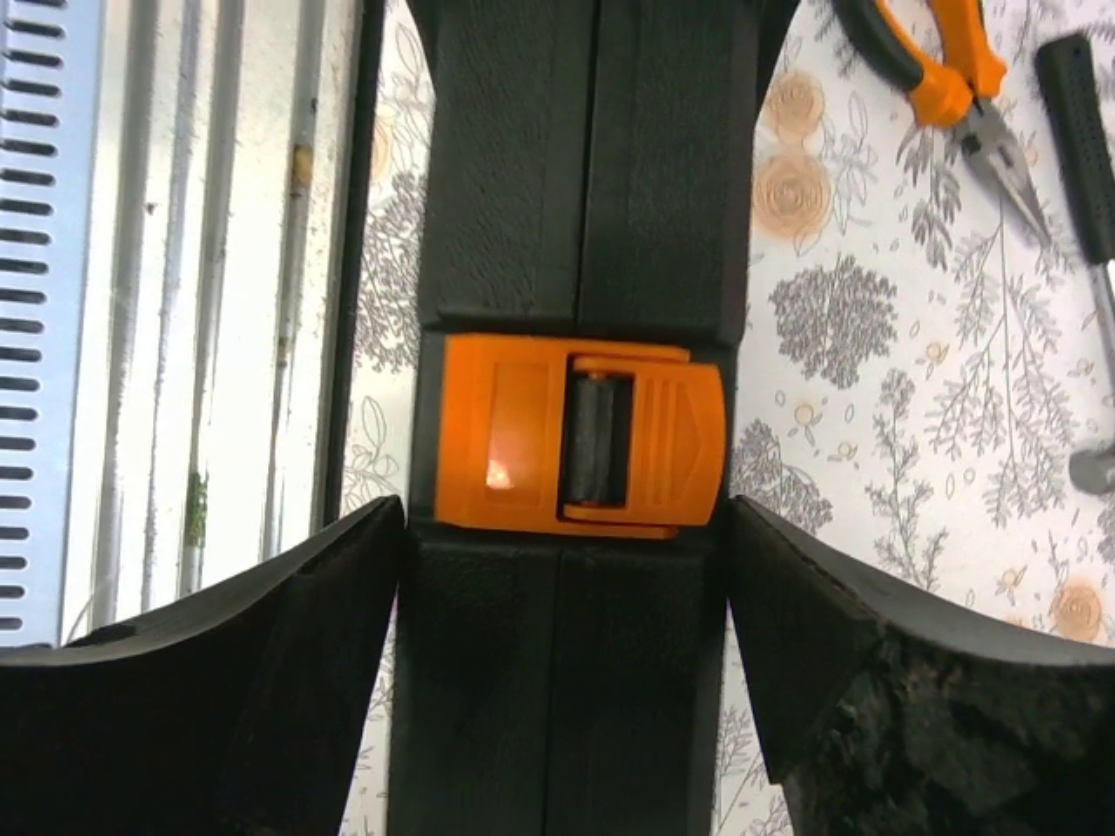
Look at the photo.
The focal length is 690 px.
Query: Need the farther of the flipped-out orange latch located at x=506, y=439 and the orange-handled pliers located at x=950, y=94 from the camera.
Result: Checking the flipped-out orange latch located at x=506, y=439 against the orange-handled pliers located at x=950, y=94, the farther from the camera turns out to be the orange-handled pliers.
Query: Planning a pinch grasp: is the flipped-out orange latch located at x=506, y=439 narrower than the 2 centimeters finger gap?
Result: no
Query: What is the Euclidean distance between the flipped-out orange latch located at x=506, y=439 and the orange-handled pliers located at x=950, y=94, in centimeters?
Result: Measured in 3D, the distance from the flipped-out orange latch located at x=506, y=439 to the orange-handled pliers located at x=950, y=94 is 28.4 centimeters.
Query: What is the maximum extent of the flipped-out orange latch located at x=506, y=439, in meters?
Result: The object referred to as the flipped-out orange latch located at x=506, y=439 is roughly 0.055 meters long.
